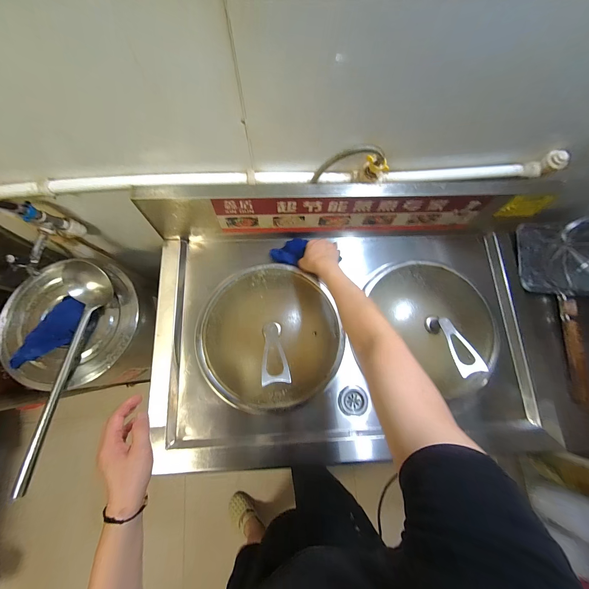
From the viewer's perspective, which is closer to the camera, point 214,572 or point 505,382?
point 505,382

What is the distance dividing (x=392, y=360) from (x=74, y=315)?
713mm

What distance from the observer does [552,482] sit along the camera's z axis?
99.5cm

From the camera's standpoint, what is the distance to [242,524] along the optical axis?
1.04 m

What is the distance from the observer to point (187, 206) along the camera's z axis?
0.52 meters

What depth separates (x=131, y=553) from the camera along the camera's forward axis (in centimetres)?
30.2

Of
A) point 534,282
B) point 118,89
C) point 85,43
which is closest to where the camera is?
point 85,43

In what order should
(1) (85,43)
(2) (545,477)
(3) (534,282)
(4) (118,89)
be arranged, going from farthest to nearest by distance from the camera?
(2) (545,477), (3) (534,282), (4) (118,89), (1) (85,43)

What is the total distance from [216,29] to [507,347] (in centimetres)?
101.4

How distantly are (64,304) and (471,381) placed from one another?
964mm

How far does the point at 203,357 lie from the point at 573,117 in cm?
87.7

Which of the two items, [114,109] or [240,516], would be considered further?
[240,516]

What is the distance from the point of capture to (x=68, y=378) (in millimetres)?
587

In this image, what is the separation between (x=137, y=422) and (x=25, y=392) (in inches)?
25.65

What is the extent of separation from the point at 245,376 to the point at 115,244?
0.61 m

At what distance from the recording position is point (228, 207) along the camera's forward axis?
526mm

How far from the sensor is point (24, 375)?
573 mm

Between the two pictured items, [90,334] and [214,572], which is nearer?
[90,334]

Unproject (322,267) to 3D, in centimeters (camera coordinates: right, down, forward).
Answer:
(5.4, -5.1, 48.3)

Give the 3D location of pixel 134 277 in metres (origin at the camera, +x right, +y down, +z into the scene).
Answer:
(-0.560, -0.059, 0.887)

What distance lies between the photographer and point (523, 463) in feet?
3.41

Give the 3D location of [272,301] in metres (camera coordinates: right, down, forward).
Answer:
(-0.050, 0.015, 0.571)

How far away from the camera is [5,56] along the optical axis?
1.491 ft
